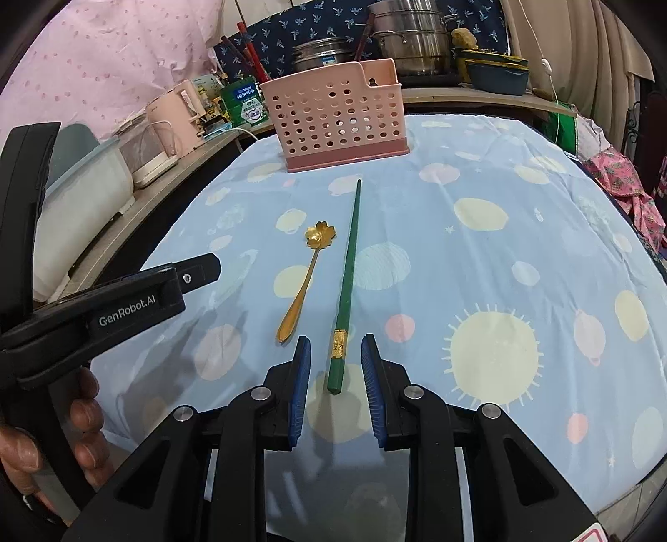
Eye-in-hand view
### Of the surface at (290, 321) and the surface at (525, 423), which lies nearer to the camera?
the surface at (525, 423)

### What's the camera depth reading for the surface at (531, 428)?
9.2cm

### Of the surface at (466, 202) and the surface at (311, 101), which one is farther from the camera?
the surface at (311, 101)

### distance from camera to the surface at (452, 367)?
13.2cm

